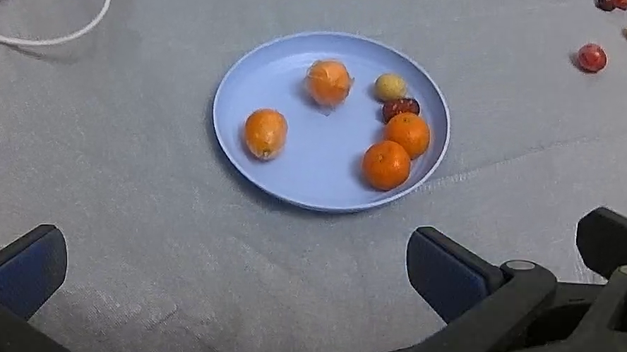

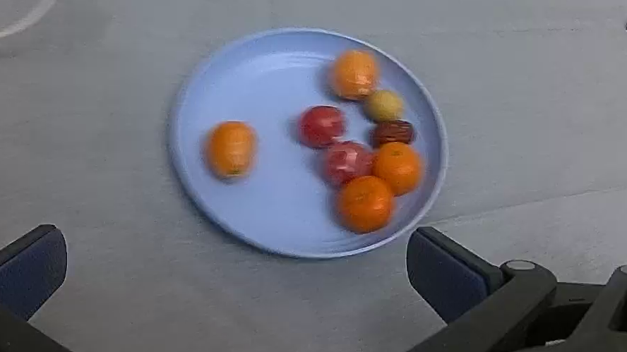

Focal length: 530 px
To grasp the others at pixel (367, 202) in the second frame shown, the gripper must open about 0.038 m.
